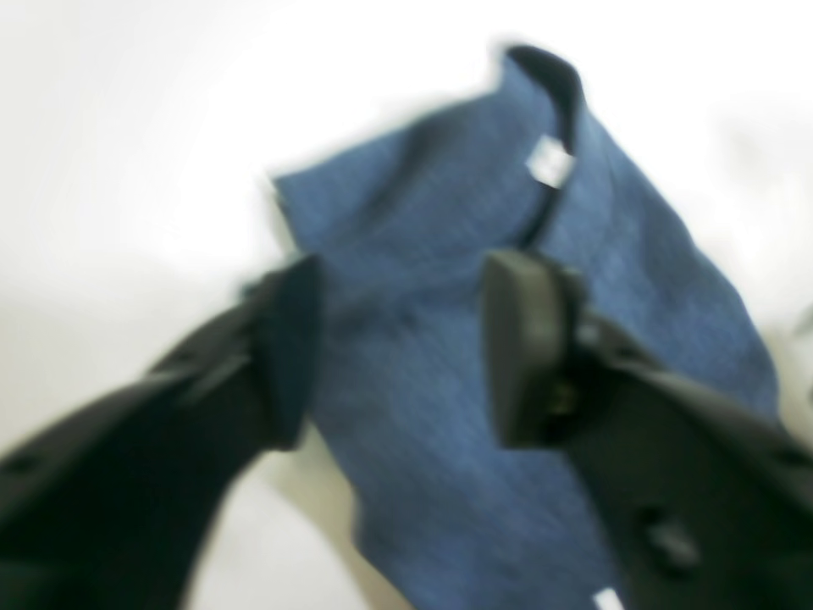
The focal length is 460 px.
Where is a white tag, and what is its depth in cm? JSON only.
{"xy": [548, 161], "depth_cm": 20.8}
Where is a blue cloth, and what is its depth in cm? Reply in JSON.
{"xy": [456, 253], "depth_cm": 20.2}
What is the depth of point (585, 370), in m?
0.083
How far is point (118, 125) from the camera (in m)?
0.225
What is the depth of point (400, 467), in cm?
18.7
